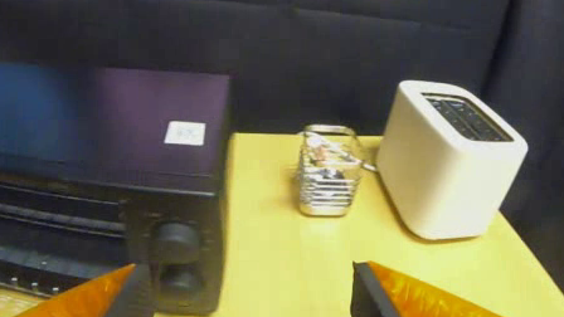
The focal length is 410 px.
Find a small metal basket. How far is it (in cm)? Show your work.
Location: (330, 171)
Edges: (297, 167), (361, 176)
Size in pixels = sqrt((361 - 297)^2 + (176 - 167)^2) = 65 px
True size: about 8.2 cm
Depth = focal length * true size / size in pixels = 410 * 8.2 / 65 = 51.7 cm
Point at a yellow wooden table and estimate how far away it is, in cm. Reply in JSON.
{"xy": [252, 228], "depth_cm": 47.6}
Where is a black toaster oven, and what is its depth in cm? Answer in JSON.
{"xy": [63, 190], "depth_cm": 26.1}
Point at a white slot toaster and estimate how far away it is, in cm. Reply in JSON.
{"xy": [451, 159], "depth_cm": 40.8}
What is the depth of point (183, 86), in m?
0.429
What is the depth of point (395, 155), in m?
0.539
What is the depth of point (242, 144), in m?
0.692
